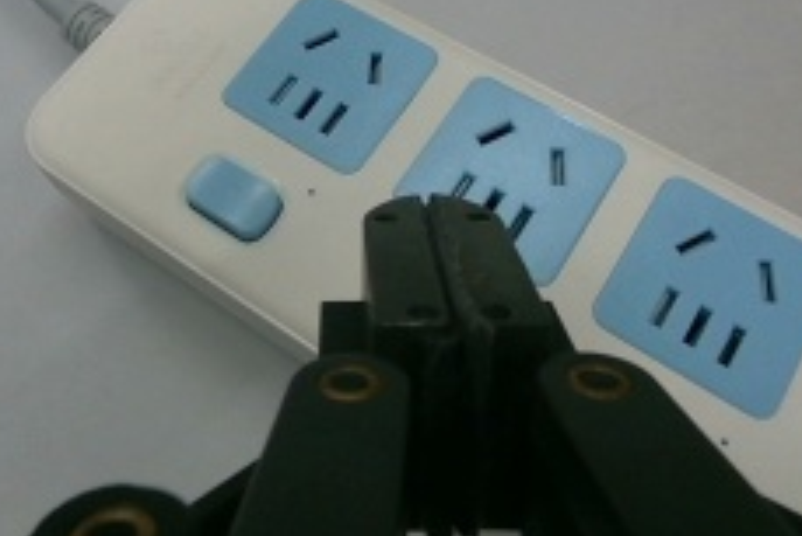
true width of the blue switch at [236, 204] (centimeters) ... 1
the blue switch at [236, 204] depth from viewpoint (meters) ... 0.15
